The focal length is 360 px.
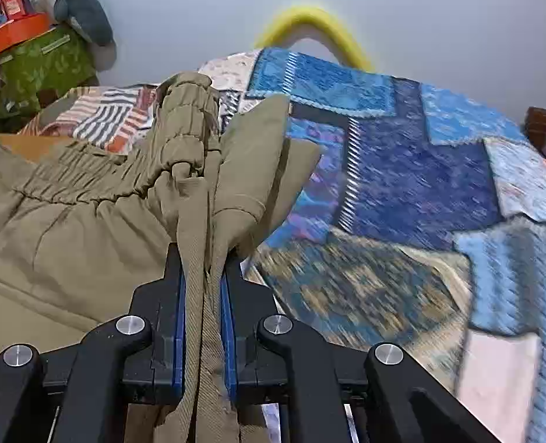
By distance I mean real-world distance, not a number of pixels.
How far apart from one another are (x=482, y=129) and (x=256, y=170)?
0.46 m

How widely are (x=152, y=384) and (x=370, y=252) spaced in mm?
295

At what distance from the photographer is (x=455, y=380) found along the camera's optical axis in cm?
26.4

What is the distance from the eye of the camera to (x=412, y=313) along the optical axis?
0.29 metres

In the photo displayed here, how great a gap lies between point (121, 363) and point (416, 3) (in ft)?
4.56

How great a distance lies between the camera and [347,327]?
27.3 centimetres

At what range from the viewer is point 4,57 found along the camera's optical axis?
3.146ft

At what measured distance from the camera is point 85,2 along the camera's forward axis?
1101 mm

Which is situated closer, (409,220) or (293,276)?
(293,276)

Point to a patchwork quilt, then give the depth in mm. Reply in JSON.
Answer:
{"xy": [429, 190], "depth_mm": 441}

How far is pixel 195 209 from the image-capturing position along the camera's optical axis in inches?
4.85

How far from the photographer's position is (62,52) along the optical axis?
3.840ft

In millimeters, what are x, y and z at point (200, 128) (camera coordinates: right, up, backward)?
(-31, 41, -152)

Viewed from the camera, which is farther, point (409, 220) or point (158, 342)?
point (409, 220)

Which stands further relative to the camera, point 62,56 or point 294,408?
point 62,56

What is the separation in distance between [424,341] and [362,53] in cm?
121.0

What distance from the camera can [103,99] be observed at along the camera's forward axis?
2.760 feet

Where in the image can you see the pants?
[68, 224]

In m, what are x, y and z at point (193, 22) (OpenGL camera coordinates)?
(-0.291, 0.778, -1.239)
